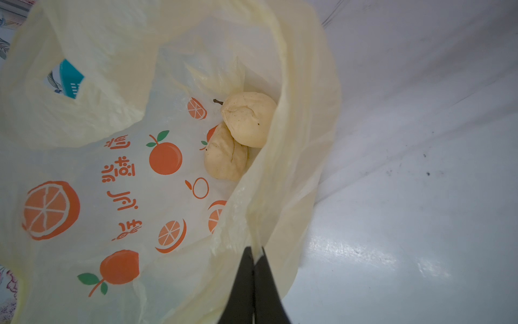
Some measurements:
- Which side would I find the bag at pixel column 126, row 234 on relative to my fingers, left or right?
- From what I can see, left.
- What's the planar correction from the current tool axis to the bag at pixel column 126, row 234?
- It's 15.4 cm left and 9.0 cm down.
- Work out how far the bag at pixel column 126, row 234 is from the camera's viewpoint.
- Somewhere near 21.9 cm.
